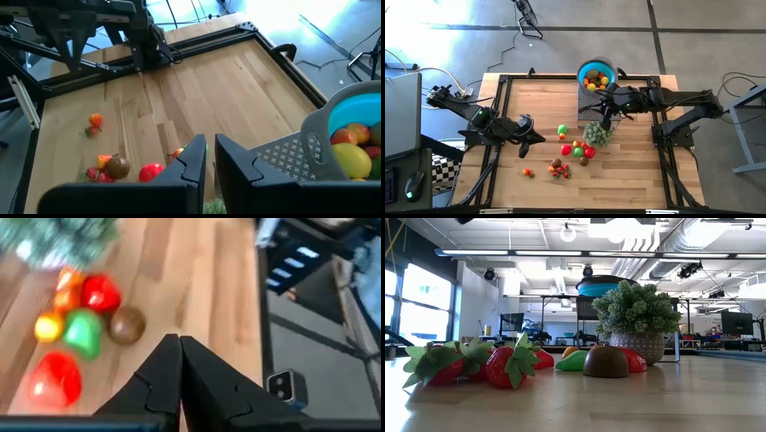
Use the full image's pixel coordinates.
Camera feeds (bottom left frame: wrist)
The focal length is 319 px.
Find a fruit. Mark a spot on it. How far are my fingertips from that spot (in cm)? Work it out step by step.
Where the fingertips would meet: at (176, 354), depth ≈ 11.0 cm
Fruit: at (84, 332), depth ≈ 36.9 cm
Ahead = object depth - fingertip depth = 36.9 - 11.0 = 25.9 cm
Right of the fingertips ≈ -8.2 cm
Down from the fingertips ≈ 2.0 cm
Total distance = √(ahead² + right² + down²) = √(25.9² + (-8.2)² + 2.0²) = 27.2 cm
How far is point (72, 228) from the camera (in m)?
0.323
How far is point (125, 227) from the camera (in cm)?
51.8
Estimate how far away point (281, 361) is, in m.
1.695
